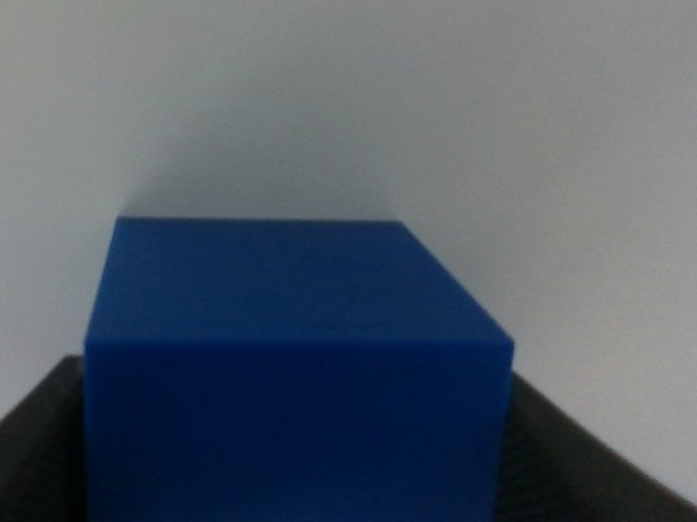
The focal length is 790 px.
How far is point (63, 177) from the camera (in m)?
0.15
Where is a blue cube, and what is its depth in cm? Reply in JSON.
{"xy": [301, 357], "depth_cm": 9.9}
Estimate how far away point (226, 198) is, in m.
0.15
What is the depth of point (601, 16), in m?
0.14
